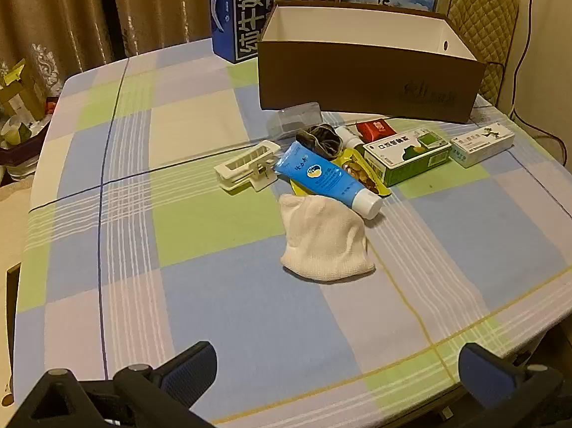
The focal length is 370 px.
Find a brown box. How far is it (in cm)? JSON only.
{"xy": [356, 57], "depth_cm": 47.7}
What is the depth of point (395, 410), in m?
0.29
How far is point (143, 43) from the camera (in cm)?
132.4
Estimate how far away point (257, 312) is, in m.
0.34
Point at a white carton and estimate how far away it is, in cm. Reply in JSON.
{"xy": [484, 143], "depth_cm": 49.7}
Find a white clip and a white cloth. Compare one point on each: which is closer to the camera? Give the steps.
White clip: pixel (254, 163), depth ≈ 42.1 cm
White cloth: pixel (326, 237), depth ≈ 35.1 cm
Depths: 35.1 < 42.1
Closer: white cloth
